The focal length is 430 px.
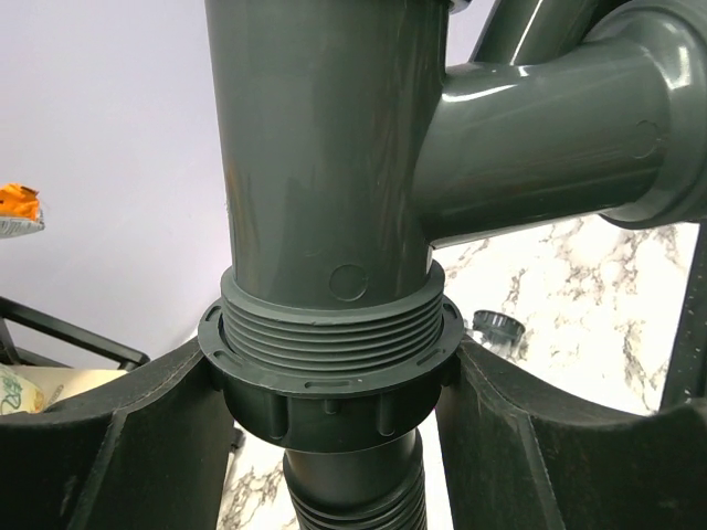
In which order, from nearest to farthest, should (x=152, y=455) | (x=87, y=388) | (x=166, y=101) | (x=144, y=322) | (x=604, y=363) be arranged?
(x=152, y=455), (x=87, y=388), (x=604, y=363), (x=166, y=101), (x=144, y=322)

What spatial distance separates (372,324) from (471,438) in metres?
0.03

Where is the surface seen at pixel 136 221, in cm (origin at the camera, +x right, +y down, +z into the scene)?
(-35.5, -7.9, 69.4)

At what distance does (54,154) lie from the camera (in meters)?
0.59

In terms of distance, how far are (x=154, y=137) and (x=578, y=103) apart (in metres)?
0.72

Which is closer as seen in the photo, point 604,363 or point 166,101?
point 604,363

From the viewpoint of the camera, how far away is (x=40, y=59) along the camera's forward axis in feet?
1.80

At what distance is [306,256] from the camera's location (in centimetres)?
9.2

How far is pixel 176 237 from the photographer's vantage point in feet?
2.48

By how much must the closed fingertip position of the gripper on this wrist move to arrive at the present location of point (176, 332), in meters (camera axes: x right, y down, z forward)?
(-0.326, 0.097, 0.645)

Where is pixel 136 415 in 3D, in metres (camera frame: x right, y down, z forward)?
(-0.038, 0.025, 0.073)

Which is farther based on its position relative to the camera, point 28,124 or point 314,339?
point 28,124

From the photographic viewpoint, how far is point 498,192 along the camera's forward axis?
3.84 inches

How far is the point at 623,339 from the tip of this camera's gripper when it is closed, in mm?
531

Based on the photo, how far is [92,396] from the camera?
80mm

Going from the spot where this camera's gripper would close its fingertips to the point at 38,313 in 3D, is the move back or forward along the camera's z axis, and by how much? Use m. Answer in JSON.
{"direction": "forward", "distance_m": 0.295}

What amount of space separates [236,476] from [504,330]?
15.91 inches

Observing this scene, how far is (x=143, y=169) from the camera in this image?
0.69 metres

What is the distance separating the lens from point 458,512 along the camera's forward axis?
105mm

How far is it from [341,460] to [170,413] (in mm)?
52

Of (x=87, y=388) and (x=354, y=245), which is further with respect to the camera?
(x=87, y=388)

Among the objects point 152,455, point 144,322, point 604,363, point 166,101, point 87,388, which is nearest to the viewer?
point 152,455

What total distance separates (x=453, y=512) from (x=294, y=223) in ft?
0.28

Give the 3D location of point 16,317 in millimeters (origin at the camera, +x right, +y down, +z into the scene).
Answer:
(-348, 48, 437)

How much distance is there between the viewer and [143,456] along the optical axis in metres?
0.08

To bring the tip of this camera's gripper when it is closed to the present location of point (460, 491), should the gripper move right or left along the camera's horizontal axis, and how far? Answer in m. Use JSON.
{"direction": "right", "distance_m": 0.031}

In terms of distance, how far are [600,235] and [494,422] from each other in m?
0.69
